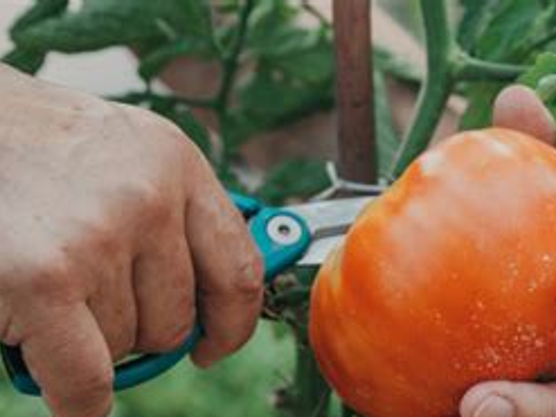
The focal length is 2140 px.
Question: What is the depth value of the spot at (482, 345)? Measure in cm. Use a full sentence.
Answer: In camera coordinates, the spot at (482, 345) has a depth of 67.9 cm.

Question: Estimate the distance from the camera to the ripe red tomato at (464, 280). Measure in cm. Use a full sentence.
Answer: The ripe red tomato at (464, 280) sits 67.2 cm from the camera.

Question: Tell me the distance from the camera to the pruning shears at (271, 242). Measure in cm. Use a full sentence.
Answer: From the lens, the pruning shears at (271, 242) are about 74.3 cm away.

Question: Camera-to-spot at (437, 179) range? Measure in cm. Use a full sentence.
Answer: The z-distance from the camera to the spot at (437, 179) is 67.9 cm.

